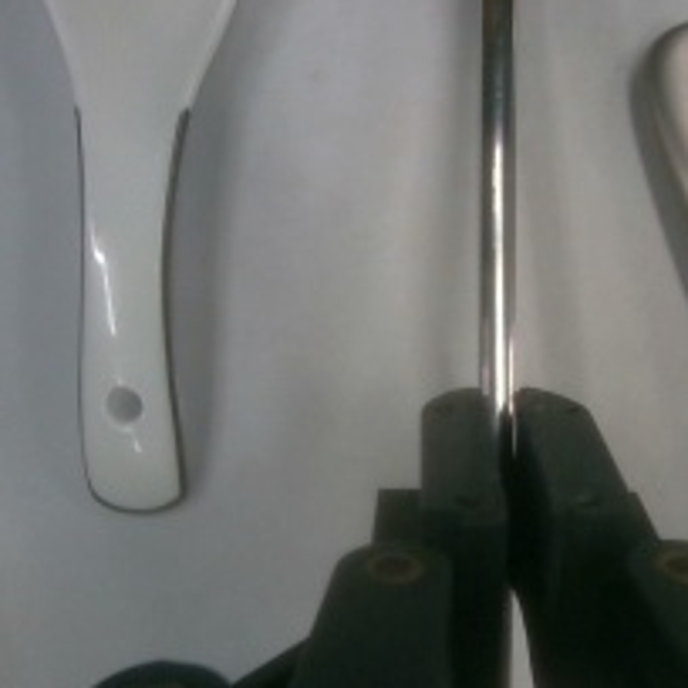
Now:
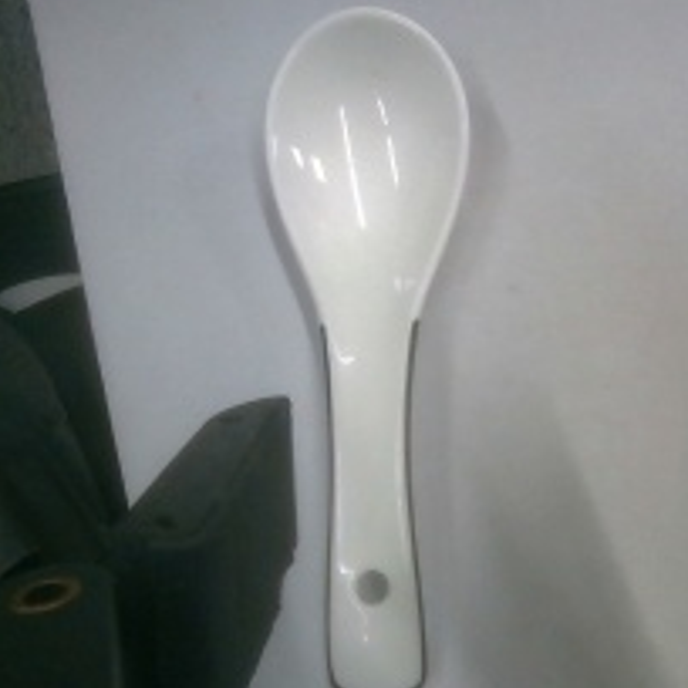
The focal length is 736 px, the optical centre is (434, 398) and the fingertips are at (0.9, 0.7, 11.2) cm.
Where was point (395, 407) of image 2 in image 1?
[155, 213]
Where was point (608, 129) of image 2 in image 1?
out of view
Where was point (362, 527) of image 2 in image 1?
[113, 341]
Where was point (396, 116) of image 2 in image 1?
out of view
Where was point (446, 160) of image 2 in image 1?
out of view
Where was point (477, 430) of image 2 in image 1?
[260, 238]
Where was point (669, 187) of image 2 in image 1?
out of view
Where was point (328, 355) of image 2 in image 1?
[83, 145]
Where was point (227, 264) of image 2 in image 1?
out of view
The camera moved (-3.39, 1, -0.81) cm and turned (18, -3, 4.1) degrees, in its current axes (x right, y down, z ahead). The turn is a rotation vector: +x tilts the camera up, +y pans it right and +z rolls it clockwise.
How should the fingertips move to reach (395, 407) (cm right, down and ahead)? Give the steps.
In image 1: (155, 213)
Lens distortion: small
Corrected for the turn = (155, 213) rotated by (-18, 3, -4.1) degrees = (201, 467)
Parallax in x = 201 - 395 = -194 px
Pixels from centre = 201 - 434 = -233 px
Depth = (focal length * move right - pixels from centre * move ahead) / parallax = (736 * (-3.39) - (-233) * (-0.81)) / (-194) = (-2495.04 - 188.73) / (-194) = -2683.77 / (-194) = 13.8 cm
Right of the camera = (x - centre x) * depth / focal length = (395 - 434) * 13.8 / 736 = -0.7 cm
Down from the camera = (y - centre y) * depth / focal length = (407 - 398) * 13.8 / 736 = 0.2 cm
From the fingertips = (right, down, depth) - fingertips = (-0.7, 0.2, 13.8) - (0.9, 0.7, 11.2) = (-1.6, -0.5, 2.6) cm
Between the fingers? no
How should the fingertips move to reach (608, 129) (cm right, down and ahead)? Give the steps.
In image 1: out of view, so can't triangulate
Depth by eye ≈ 16.6 cm
Right of the camera = (x - centre x) * depth / focal length = (608 - 434) * 16.6 / 736 = 3.9 cm
Down from the camera = (y - centre y) * depth / focal length = (129 - 398) * 16.6 / 736 = -6.1 cm
From the fingertips = (right, down, depth) - fingertips = (3.9, -6.1, 16.6) - (0.9, 0.7, 11.2) = (3.0, -6.8, 5.4) cm
Between the fingers? no
